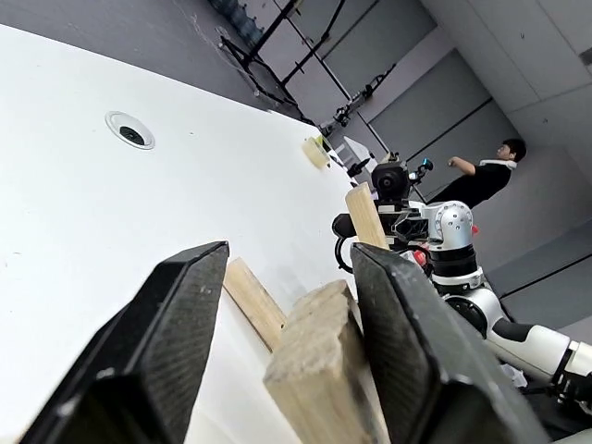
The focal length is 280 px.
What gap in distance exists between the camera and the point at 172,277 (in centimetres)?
6.8

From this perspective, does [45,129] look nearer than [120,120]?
Yes

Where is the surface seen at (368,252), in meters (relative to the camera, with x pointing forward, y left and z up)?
(0.086, -0.022, -0.005)

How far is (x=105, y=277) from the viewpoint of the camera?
9.00 inches

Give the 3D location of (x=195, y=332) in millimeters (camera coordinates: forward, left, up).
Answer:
(74, 27, -25)

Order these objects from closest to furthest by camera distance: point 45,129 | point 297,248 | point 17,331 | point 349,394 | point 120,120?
1. point 349,394
2. point 17,331
3. point 45,129
4. point 120,120
5. point 297,248

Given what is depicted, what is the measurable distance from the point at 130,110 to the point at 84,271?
0.27m

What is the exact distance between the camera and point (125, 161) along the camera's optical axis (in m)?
0.32

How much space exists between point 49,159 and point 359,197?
0.29 metres

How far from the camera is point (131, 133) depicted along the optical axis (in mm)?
358

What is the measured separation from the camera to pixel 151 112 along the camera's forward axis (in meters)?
0.42

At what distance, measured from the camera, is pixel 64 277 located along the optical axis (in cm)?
20.7

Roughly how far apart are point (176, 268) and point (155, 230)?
0.26m

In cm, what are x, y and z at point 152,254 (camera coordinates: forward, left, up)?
(27.4, 14.2, -1.8)

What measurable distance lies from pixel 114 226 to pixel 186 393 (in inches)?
9.69

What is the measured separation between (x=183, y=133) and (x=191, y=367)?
0.46m

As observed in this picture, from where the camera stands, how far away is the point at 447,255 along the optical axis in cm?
40.8

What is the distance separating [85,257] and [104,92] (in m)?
0.26

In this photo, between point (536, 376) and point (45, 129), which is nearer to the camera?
point (45, 129)

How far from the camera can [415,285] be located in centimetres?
6.6

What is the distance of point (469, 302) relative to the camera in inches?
15.96

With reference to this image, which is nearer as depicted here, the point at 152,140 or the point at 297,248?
the point at 152,140

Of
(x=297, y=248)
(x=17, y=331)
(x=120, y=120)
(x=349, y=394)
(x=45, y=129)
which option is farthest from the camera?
(x=297, y=248)
